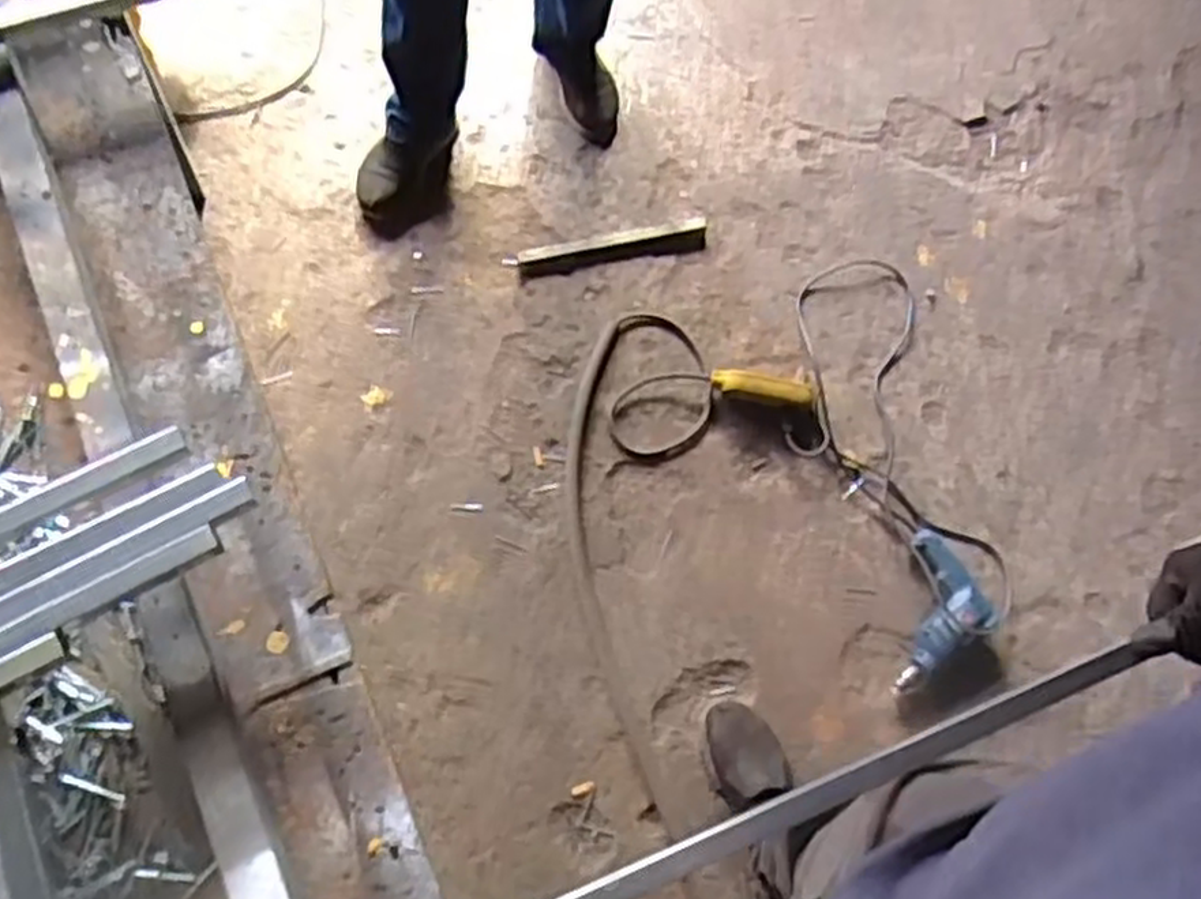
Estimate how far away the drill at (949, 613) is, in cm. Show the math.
Opposite edges: (929, 527), (914, 691)
Physical size: about 25.2 cm
Size in pixels = sqrt((929 - 914)^2 + (691 - 527)^2) = 165 px
Focal length: about 990 px
Depth = focal length * physical size / size in pixels = 990 * 25.2 / 165 = 151.2 cm
